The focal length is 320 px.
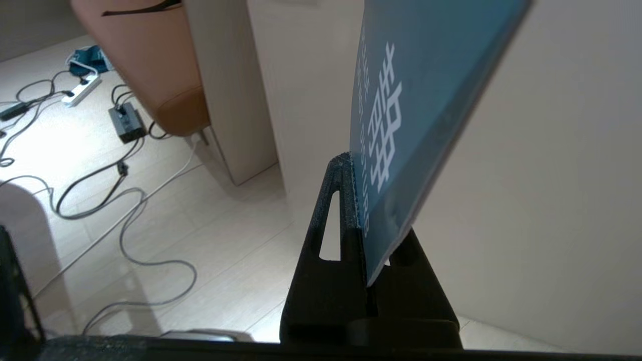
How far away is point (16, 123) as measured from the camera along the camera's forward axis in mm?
1486

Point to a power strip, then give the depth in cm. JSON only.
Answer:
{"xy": [81, 89], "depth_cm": 158.2}

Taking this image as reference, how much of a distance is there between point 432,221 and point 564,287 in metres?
0.280

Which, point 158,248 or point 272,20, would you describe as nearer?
point 272,20

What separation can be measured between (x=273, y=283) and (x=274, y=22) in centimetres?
79.3

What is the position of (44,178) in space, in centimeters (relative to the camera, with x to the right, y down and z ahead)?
(-111.9, -1.3, 128.3)

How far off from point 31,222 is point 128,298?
538mm

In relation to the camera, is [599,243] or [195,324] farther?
[195,324]

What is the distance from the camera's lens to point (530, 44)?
0.308 m

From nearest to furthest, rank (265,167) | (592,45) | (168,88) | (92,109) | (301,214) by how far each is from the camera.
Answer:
(592,45) → (301,214) → (168,88) → (265,167) → (92,109)

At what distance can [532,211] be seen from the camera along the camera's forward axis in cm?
47.4

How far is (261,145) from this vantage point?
1.176m

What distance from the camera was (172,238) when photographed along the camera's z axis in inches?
43.54

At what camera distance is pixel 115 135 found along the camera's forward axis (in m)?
1.413

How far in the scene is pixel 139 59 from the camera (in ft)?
3.296

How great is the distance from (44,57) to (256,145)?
1.580 metres

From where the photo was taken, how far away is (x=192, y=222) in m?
1.140

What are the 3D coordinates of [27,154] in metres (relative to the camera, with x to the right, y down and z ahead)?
(-1.262, -0.115, 1.366)
